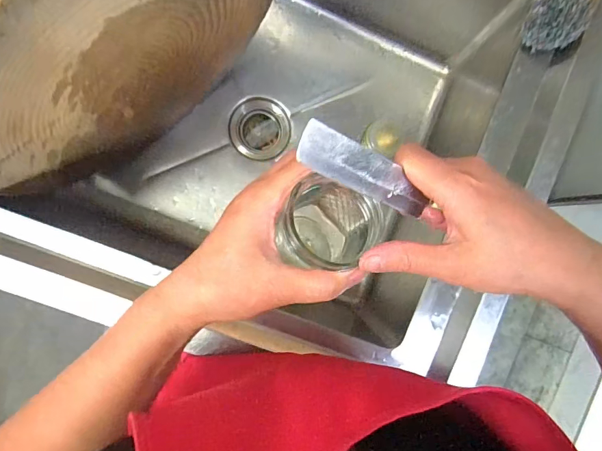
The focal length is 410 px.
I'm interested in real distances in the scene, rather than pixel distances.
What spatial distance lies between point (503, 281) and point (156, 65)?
1.676 feet

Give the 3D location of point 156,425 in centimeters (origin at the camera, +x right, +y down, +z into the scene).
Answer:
(-7.2, 10.0, 20.4)

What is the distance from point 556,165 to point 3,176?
0.658 meters

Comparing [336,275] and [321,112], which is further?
[321,112]

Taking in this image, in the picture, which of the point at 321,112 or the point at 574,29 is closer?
the point at 574,29

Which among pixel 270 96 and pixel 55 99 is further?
pixel 270 96

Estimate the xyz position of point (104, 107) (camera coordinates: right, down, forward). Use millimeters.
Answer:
(-250, -150, 556)

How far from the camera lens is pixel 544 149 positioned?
0.496 m

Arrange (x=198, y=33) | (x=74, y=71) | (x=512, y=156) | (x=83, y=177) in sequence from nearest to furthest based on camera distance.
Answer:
(x=74, y=71)
(x=512, y=156)
(x=198, y=33)
(x=83, y=177)

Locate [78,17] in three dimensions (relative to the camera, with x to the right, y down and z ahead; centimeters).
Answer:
(-19.7, -18.4, 39.4)

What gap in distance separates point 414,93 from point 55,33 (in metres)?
0.602

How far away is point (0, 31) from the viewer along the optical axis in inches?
13.04

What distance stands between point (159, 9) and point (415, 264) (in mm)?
407

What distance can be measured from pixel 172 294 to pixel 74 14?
285mm

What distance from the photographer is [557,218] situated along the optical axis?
23.3 cm

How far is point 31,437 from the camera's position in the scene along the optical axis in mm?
242

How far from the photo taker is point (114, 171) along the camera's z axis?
752 mm

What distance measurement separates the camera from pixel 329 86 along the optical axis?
782 mm

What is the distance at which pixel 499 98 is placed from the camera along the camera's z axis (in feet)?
1.751

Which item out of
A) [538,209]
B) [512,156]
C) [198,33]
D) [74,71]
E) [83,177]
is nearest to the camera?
[538,209]

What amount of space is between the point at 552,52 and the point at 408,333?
401mm

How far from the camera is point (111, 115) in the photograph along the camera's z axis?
0.587 m

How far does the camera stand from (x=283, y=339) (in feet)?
1.621
